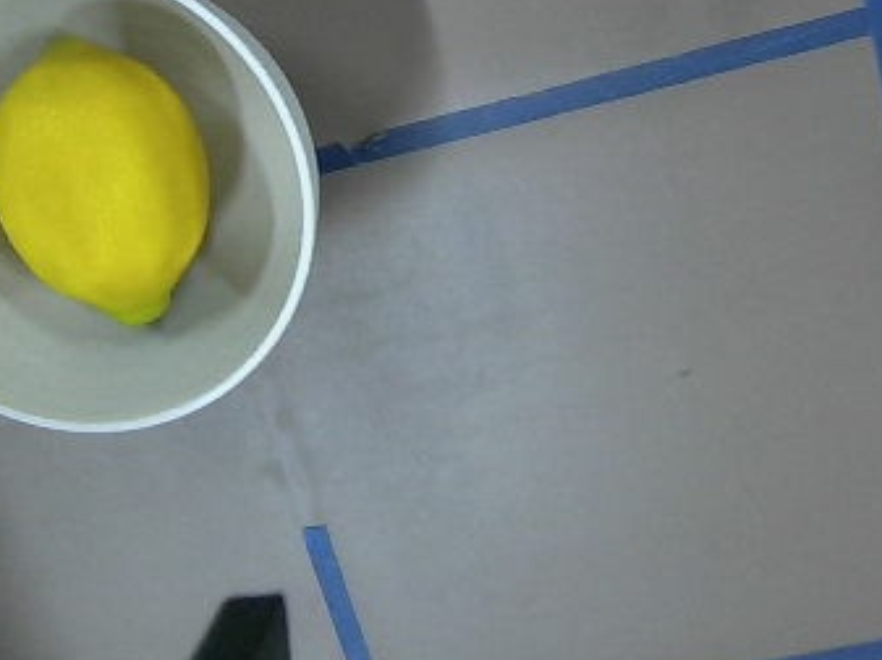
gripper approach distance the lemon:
219 mm
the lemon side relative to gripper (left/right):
left
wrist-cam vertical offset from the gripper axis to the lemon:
44 mm up
